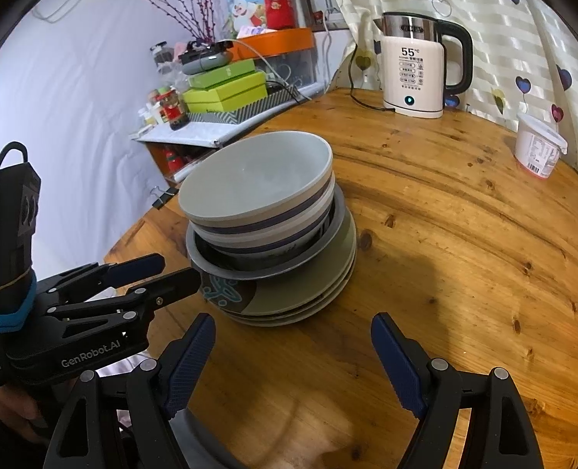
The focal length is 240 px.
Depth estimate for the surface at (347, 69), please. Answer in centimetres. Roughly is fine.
Around 53 cm.
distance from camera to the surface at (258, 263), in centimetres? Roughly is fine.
Around 15 cm.
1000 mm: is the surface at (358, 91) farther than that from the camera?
No.
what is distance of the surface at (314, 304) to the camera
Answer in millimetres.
Around 161 mm.
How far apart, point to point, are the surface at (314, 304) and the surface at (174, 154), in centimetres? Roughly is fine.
Around 105 cm.
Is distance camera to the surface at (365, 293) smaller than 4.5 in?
No.
